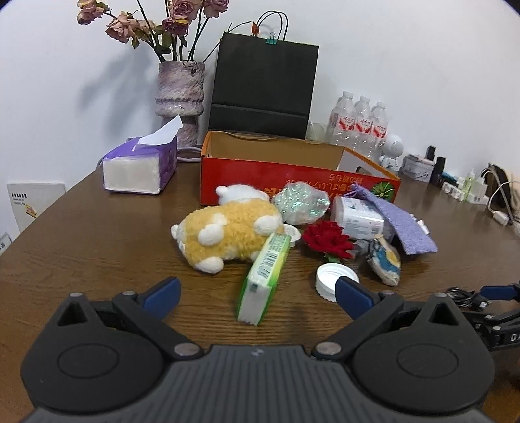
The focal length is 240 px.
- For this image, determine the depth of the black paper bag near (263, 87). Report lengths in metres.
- The camera is 0.547m from the black paper bag near (263, 87).
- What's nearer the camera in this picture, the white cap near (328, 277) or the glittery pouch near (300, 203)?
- The white cap sits closer.
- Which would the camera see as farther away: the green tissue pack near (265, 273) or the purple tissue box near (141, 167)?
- It's the purple tissue box.
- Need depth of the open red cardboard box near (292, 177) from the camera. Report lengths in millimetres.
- About 330mm.
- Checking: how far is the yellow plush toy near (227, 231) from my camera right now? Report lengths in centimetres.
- 21.1cm from the camera.
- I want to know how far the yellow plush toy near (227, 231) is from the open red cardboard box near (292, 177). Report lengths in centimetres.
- It comes to 15.6cm.
